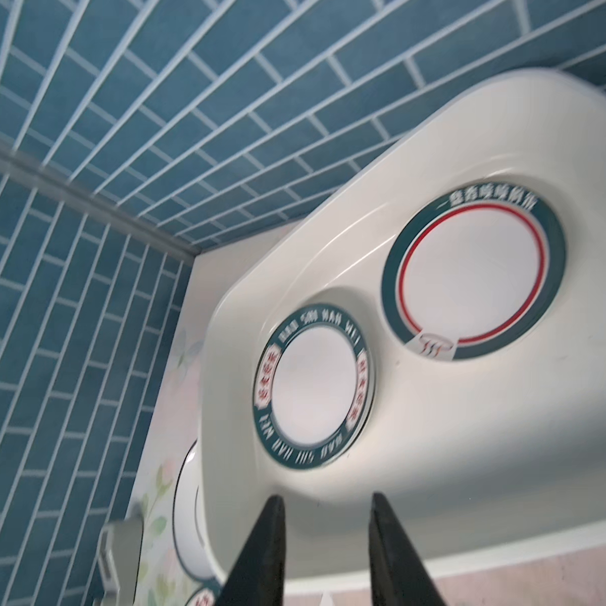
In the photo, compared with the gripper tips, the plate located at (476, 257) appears higher.
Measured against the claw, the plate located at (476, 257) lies right.
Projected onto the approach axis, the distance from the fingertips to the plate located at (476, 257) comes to 10.5 inches.
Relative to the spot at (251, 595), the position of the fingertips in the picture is higher.
